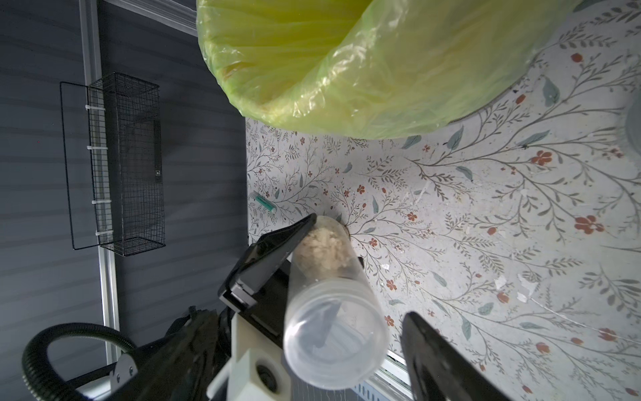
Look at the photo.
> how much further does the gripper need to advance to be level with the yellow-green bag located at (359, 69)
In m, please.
That'd be 0.045 meters.
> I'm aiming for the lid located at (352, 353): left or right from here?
Going by the photo, right.
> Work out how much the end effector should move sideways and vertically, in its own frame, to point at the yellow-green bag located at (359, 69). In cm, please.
Shift 2.0 centimeters to the right and 9.1 centimeters up.
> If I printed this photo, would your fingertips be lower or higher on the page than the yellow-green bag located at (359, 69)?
In the photo, the fingertips appear lower than the yellow-green bag located at (359, 69).
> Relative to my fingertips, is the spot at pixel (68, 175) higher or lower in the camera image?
The spot at pixel (68, 175) is higher in the camera image.
